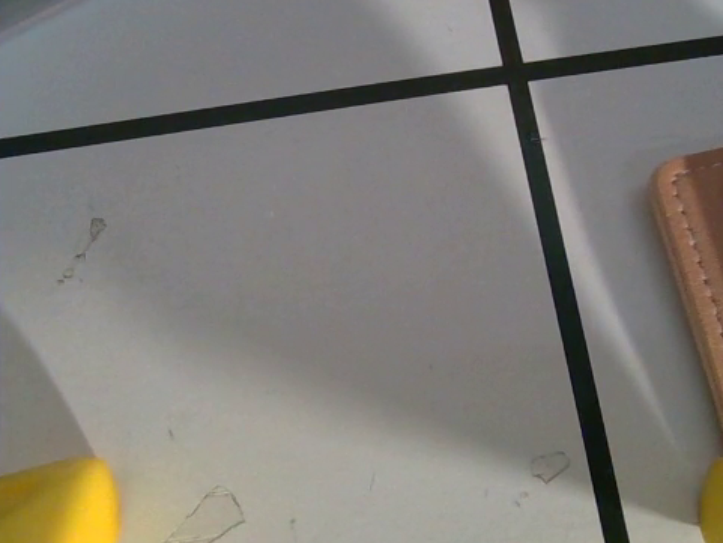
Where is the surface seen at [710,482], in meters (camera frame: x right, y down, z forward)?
(0.055, 0.033, 0.089)

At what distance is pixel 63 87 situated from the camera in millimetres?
115

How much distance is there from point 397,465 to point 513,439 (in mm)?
19

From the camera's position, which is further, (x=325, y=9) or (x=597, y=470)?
(x=325, y=9)

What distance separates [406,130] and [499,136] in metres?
0.017

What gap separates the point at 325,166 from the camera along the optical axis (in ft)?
0.355

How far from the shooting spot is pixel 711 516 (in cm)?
8.9

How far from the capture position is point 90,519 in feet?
0.296

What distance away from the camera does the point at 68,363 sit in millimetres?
103

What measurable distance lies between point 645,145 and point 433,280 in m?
0.046

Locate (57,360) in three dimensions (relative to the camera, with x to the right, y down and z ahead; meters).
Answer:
(-0.051, 0.015, 0.104)

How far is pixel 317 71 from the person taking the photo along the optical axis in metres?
0.112

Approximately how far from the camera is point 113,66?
11.5 centimetres

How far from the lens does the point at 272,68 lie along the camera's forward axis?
113 mm

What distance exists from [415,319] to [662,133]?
5.7 centimetres

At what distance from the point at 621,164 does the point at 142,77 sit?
0.090 m

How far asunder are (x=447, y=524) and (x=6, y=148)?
0.103m

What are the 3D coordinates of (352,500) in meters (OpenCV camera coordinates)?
(-0.001, 0.037, 0.095)

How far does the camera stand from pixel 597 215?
103mm
